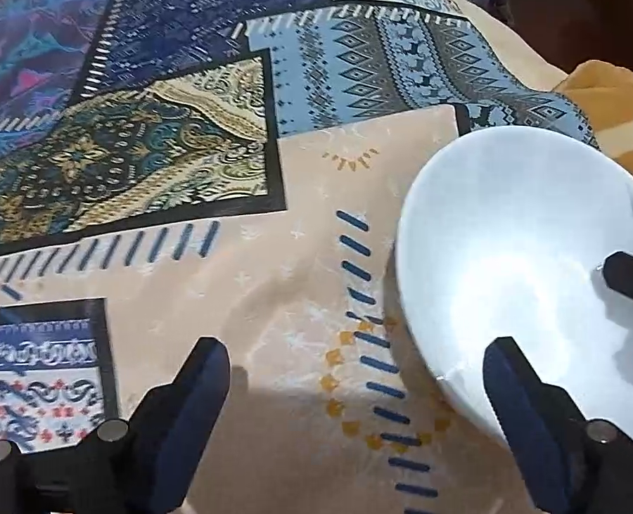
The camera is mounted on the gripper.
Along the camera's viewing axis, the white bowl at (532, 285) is 18.1 centimetres out.
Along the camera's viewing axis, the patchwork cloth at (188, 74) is 28.5 centimetres out.
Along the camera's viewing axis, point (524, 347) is 17.0 centimetres out.
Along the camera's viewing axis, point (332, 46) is 27.6 centimetres out.
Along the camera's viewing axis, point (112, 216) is 16.8 centimetres out.
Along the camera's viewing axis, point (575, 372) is 16.1 centimetres out.
